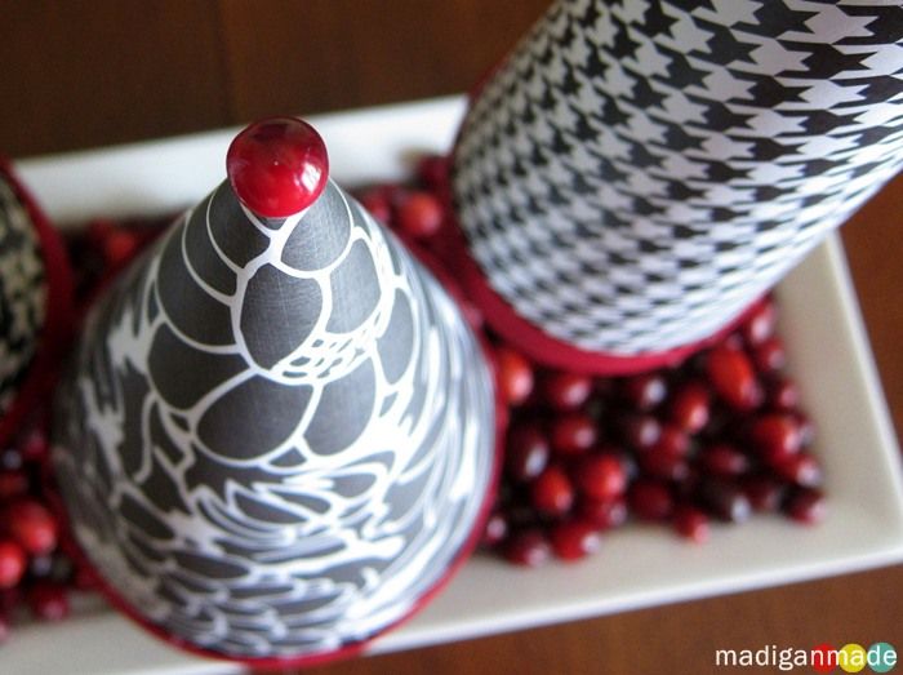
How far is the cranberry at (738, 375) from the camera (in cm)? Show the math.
Endpoints: (721, 347), (747, 411)
Actual size ≈ 2.6 cm
Size in pixels = √((747 - 721)² + (411 - 347)²) = 69 px
Focal length ≈ 990 px
Distance = focal length · actual size / size in pixels = 990 · 2.6 / 69 = 37.3 cm
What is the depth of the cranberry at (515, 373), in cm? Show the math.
Endpoints: (506, 347), (516, 406)
Actual size ≈ 2.2 cm
Size in pixels = √((516 - 506)² + (406 - 347)²) = 60 px
Distance = focal length · actual size / size in pixels = 990 · 2.2 / 60 = 36.3 cm
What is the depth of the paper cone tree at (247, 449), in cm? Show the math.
Endpoints: (229, 183), (232, 657)
Actual size ≈ 9.7 cm
Size in pixels = √((232 - 229)² + (657 - 183)²) = 474 px
Distance = focal length · actual size / size in pixels = 990 · 9.7 / 474 = 20.3 cm
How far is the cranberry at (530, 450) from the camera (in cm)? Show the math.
Endpoints: (527, 423), (527, 484)
Actual size ≈ 2.2 cm
Size in pixels = 484 - 423 = 61 px
Distance = focal length · actual size / size in pixels = 990 · 2.2 / 61 = 35.7 cm
